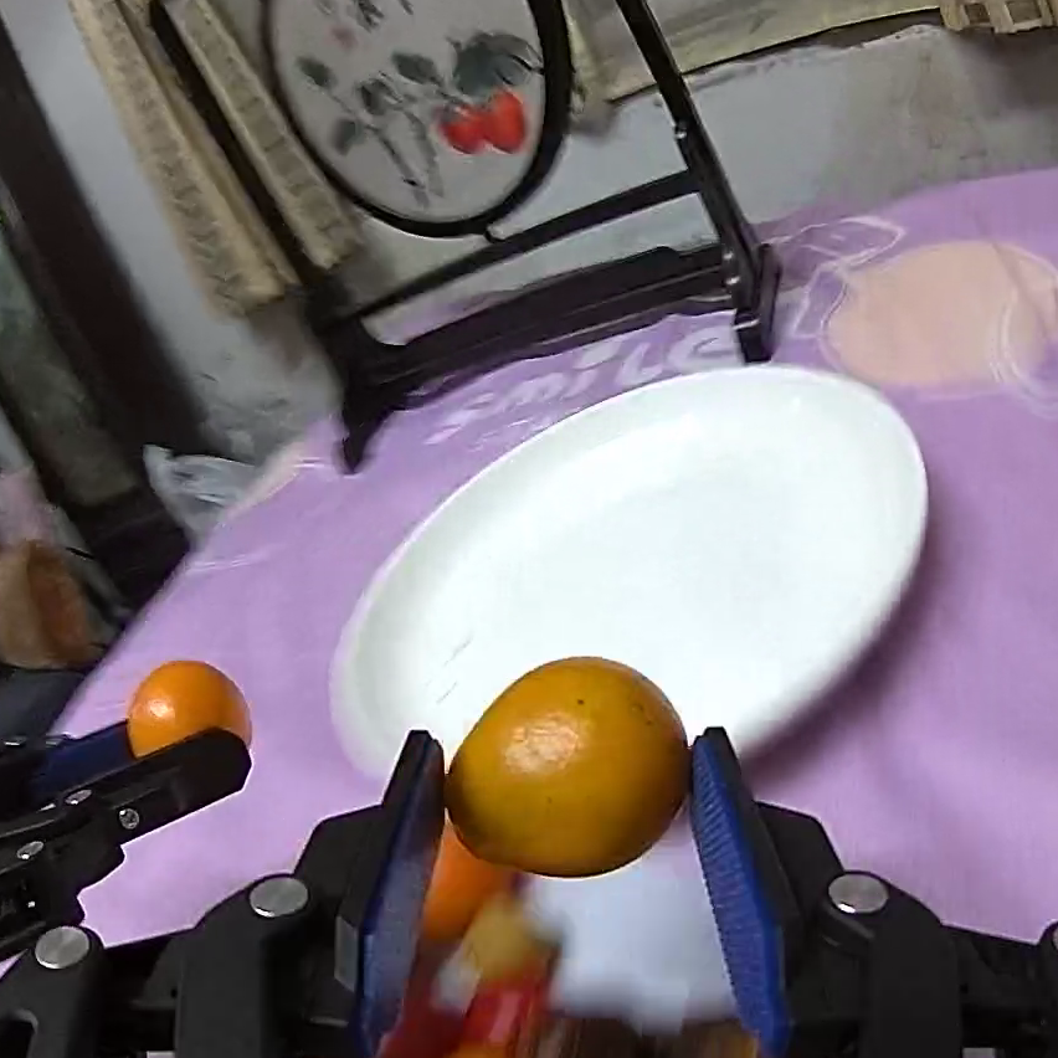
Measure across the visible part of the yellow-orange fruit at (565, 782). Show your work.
Actual span ≈ 3.7 cm
Edges: (505, 867), (643, 676)
Apparent span = √((643 - 505)² + (867 - 676)²) = 236 px
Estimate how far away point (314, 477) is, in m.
0.604
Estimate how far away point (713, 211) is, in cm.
44.9
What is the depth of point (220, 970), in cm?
6.2
